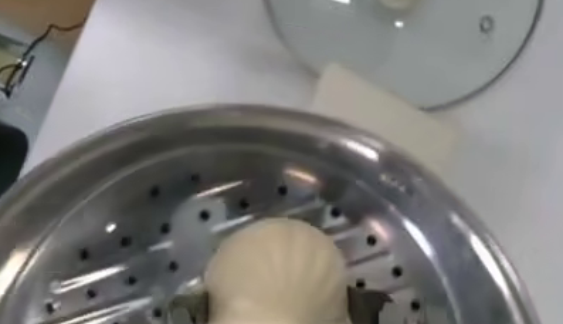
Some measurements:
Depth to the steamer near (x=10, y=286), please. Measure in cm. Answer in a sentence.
The z-distance from the camera to the steamer near (x=10, y=286) is 24.5 cm.
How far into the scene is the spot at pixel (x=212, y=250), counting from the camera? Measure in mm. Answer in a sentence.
Along the camera's viewing axis, the spot at pixel (x=212, y=250) is 276 mm out.
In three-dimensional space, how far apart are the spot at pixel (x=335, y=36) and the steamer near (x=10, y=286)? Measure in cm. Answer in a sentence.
The spot at pixel (x=335, y=36) and the steamer near (x=10, y=286) sit about 34.6 cm from each other.
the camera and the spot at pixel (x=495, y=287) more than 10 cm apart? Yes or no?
yes
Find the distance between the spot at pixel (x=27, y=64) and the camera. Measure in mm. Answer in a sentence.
The range from the camera to the spot at pixel (x=27, y=64) is 954 mm.
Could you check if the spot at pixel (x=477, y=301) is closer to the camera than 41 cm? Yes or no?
yes
